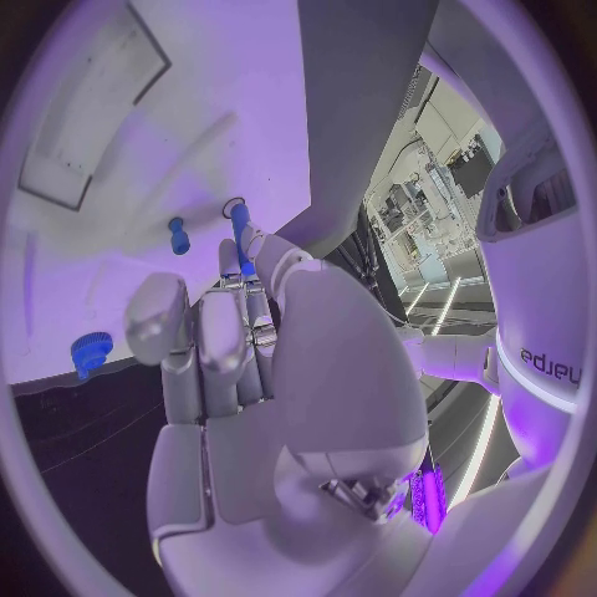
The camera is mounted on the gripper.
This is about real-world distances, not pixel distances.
[INFO] est. distance the spot at (219, 142) to the spot at (292, 212): 14.6 centimeters.
[INFO] the spot at (316, 220)–the spot at (306, 151) distance: 16.7 centimeters.
[INFO] measured depth of the spot at (316, 220): 29.9 centimeters.
[INFO] farthest of the spot at (249, 120) and the spot at (406, 159): The spot at (406, 159).
[INFO] camera range to the spot at (292, 212): 21.9 centimeters.
[INFO] deeper of the spot at (219, 142) and the spot at (282, 139): The spot at (282, 139).
